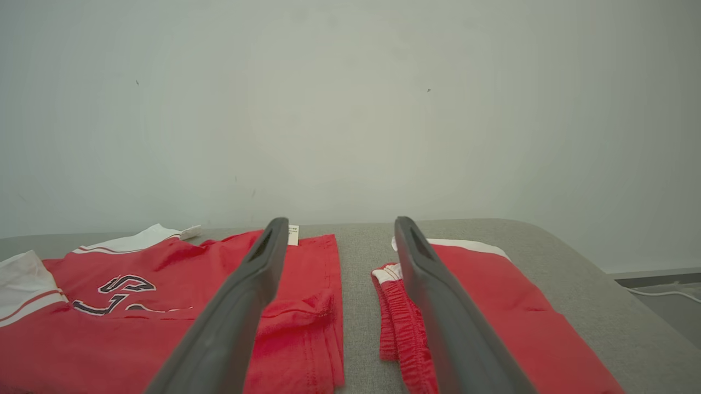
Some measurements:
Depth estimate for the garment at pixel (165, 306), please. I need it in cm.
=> 25.8 cm.
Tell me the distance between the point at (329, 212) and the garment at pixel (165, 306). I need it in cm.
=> 38.0 cm.
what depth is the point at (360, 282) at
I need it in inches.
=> 11.6 in.
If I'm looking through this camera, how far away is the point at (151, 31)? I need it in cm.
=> 46.1 cm.
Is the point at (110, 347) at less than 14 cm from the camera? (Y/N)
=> N.
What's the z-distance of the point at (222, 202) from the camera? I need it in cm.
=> 59.6 cm.
